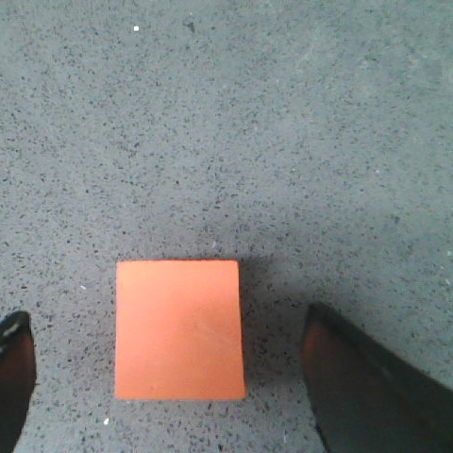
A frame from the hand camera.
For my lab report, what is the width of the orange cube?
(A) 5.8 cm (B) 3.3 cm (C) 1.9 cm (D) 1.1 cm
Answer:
(A) 5.8 cm
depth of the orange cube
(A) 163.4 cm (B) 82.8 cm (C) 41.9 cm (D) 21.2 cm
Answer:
(D) 21.2 cm
